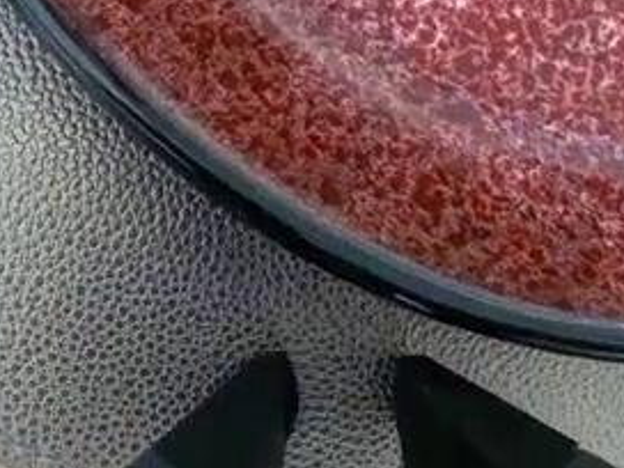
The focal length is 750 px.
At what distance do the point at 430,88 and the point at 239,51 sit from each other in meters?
0.026

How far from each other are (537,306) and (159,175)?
0.052m

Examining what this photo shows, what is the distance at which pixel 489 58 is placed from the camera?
0.339 feet

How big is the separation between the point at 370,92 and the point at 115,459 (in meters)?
0.058

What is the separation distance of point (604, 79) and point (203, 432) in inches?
2.88

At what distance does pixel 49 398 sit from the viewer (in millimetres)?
93

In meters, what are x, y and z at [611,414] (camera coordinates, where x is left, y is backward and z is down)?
(-0.042, -0.106, 0.026)

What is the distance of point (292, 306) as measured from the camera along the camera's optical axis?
98mm

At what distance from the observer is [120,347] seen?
0.311ft

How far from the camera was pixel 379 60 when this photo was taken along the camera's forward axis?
101 mm

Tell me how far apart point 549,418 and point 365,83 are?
0.053 m

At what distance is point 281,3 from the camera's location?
9.9 centimetres

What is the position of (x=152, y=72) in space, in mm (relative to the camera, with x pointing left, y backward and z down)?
(20, -94, -20)

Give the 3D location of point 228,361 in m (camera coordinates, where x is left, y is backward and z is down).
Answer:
(0.011, -0.097, 0.017)

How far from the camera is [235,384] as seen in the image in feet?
0.309

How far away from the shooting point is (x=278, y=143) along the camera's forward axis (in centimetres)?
9.6

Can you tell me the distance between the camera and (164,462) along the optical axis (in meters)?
0.071

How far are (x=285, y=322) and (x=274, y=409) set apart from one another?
14 mm
